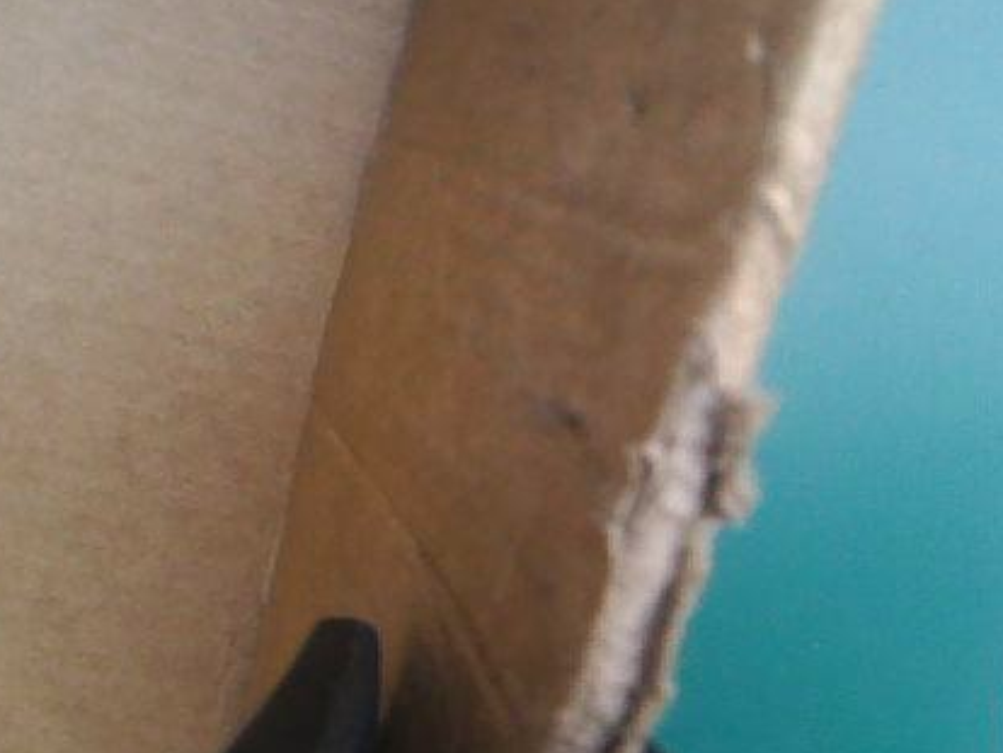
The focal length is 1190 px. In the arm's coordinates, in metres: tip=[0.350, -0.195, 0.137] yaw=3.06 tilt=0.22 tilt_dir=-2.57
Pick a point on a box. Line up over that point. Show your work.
Box: pixel (47, 405)
Going straight down, the gripper lands at: (442, 711)
Gap right in the image ≈ -0.046 m
Gap up in the image ≈ 0.017 m
Image right, in the arm's axes = (cos(yaw), sin(yaw)) = (cos(3.06), sin(3.06)) = (-0.997, 0.082)
Image up, in the arm's axes = (-sin(yaw), cos(yaw)) = (-0.082, -0.997)
Move = gap right × image right + gap up × image up = -0.046 × (-0.997, 0.082) + 0.017 × (-0.082, -0.997) = (0.044, -0.021) m
Goal = tip + move = (0.350, -0.195) + (0.044, -0.021) = (0.394, -0.216) m
Length of the move = √(0.044² + (-0.021)²) = 0.049 m
Lined up to begin with (within 0.02 m)? 0.049 ≥ 0.02, so no
